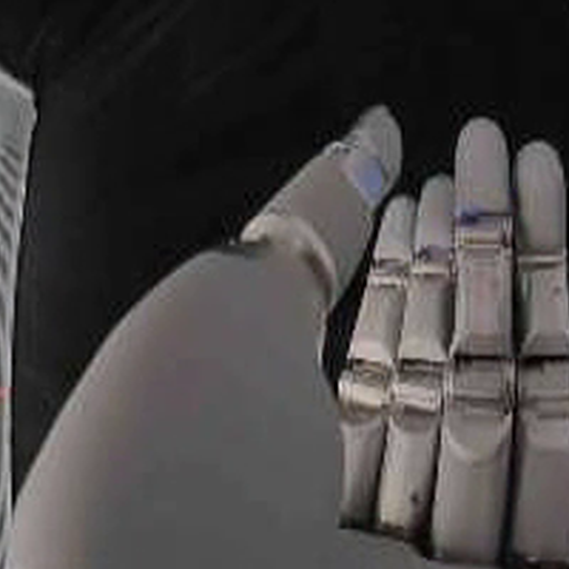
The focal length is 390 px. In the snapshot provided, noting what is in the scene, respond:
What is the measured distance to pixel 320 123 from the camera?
77.3cm

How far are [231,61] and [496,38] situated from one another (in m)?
0.62

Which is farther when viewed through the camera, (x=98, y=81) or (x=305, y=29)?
(x=98, y=81)

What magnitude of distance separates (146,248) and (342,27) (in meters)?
0.66

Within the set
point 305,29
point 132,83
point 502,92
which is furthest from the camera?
point 132,83

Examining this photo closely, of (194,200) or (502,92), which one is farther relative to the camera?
(194,200)

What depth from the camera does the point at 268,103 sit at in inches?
33.34

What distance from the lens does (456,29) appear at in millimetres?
642

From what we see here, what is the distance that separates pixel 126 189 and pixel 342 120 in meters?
0.67

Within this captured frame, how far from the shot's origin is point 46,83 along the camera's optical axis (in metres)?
1.56

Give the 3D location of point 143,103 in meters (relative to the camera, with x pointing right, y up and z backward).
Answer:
(-0.431, 0.445, -1.095)

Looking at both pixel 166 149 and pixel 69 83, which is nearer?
pixel 166 149

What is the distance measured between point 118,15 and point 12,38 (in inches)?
23.21

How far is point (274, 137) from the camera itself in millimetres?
828

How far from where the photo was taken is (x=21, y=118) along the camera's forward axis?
1.51 metres

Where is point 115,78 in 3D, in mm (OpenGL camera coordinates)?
(-593, 582, -1214)

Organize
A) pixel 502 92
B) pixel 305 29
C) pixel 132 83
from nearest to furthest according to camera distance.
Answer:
pixel 502 92
pixel 305 29
pixel 132 83

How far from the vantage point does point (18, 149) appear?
4.892 ft

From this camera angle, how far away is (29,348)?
1302 millimetres

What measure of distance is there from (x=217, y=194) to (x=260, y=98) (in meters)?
0.21

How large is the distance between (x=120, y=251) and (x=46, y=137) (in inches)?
31.76

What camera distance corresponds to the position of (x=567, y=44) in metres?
0.53

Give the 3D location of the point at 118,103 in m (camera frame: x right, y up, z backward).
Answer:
(-0.556, 0.487, -1.176)
